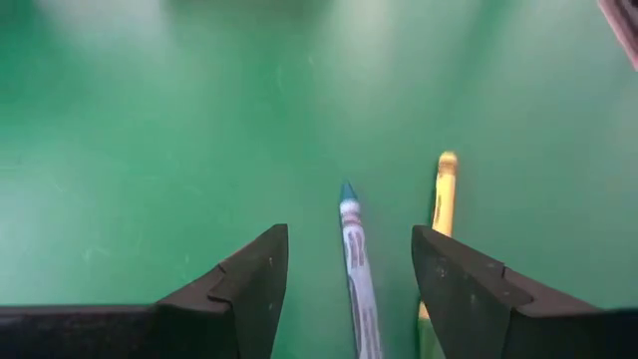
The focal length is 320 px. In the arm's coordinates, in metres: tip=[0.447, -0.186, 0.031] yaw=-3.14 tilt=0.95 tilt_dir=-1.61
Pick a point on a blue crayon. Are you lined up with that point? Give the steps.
Blue crayon: at (357, 264)
Where the gripper would land if lowered straight down: (344, 262)
Offset right in the image: about 0.005 m
Offset up in the image: about -0.001 m
Image right, in the arm's axes = (cos(yaw), sin(yaw)) = (cos(-3.14), sin(-3.14)) = (-1.000, -0.002)
Image up, in the arm's axes = (-sin(yaw), cos(yaw)) = (0.002, -1.000)
Move = offset right * image right + offset up * image up = 0.005 * (-1.000, -0.002) + (-0.001) * (0.002, -1.000) = (-0.005, 0.001) m
New position = tip + move = (0.447, -0.186) + (-0.005, 0.001) = (0.442, -0.185) m
Distance to move = sqrt((-0.005)^2 + 0.001^2) = 0.005 m
Lined up (within 0.02 m)? 0.005 < 0.02, so yes
